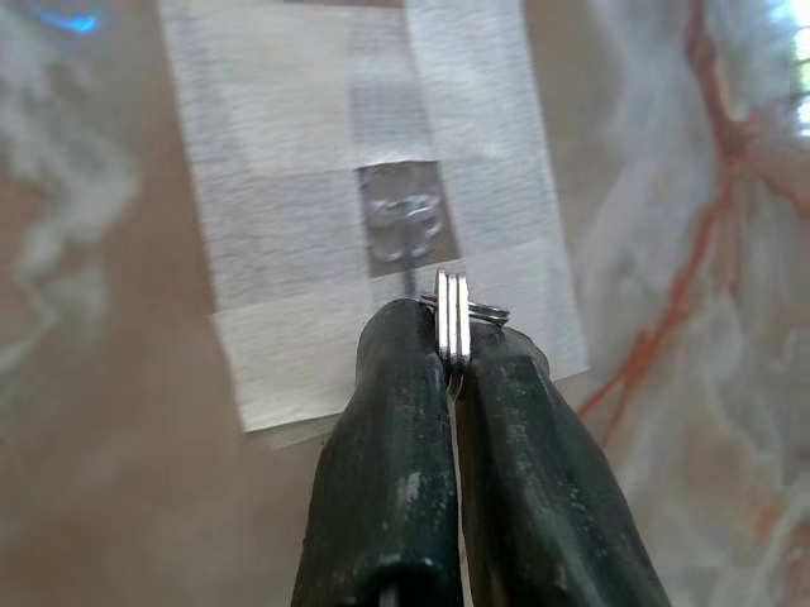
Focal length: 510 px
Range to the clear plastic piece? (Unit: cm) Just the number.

12.6

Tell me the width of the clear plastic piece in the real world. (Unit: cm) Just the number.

1.4

